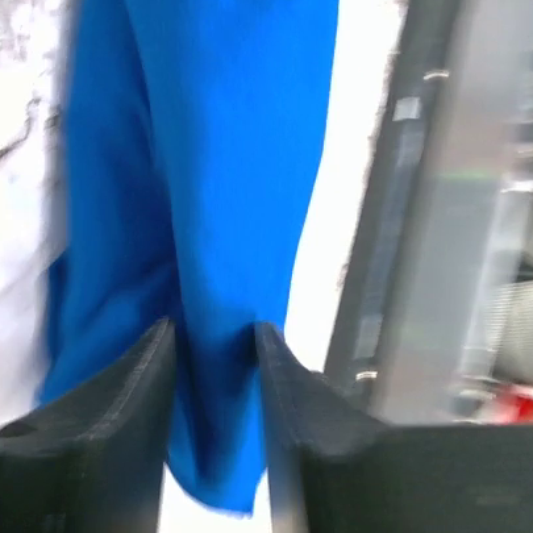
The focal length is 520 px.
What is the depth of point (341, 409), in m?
0.083
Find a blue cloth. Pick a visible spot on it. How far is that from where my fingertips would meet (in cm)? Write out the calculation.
Where the fingertips would meet: at (215, 333), depth ~ 14.9 cm
Blue cloth: at (203, 54), depth ~ 13.1 cm
Forward = object depth - fingertip depth = 13.1 - 14.9 = -1.8 cm
Right of the fingertips ~ -0.2 cm
Down from the fingertips ~ -7.3 cm
Total distance = sqrt(forward**2 + right**2 + down**2) = sqrt((-1.8)**2 + (-0.2)**2 + (-7.3)**2) = 7.5 cm
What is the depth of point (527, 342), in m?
1.030
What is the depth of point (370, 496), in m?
0.038
